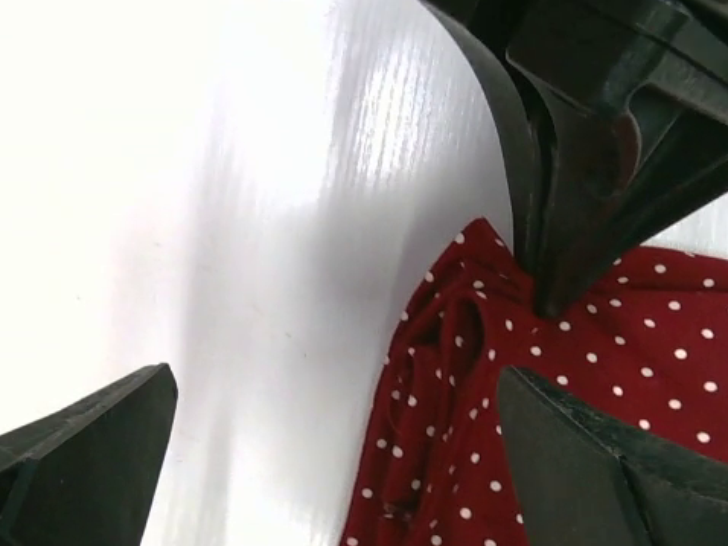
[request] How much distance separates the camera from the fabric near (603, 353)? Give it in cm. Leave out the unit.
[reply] 18.7
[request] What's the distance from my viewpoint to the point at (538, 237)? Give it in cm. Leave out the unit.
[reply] 16.1
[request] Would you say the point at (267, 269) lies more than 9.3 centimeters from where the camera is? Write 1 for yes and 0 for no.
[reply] 1
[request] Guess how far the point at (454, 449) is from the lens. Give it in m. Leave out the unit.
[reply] 0.179
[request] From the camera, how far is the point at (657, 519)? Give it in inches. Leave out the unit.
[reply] 2.8
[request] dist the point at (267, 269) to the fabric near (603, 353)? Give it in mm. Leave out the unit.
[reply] 115
